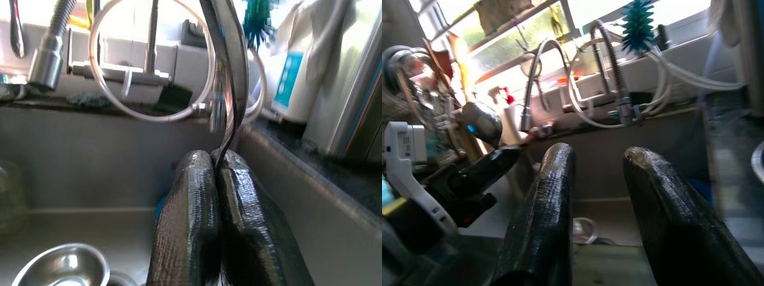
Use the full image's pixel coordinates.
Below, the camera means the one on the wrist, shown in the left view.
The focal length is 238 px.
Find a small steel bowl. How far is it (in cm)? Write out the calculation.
Pixel: (60, 268)
Opposite edges: (26, 264), (108, 264)
Span in pixels = 108 - 26 = 82 px
Real span ≈ 11.8 cm
Depth = focal length * real span / span in pixels = 238 * 11.8 / 82 = 34.2 cm
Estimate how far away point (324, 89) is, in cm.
39.4
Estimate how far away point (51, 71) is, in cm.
22.4
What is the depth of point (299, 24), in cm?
41.8
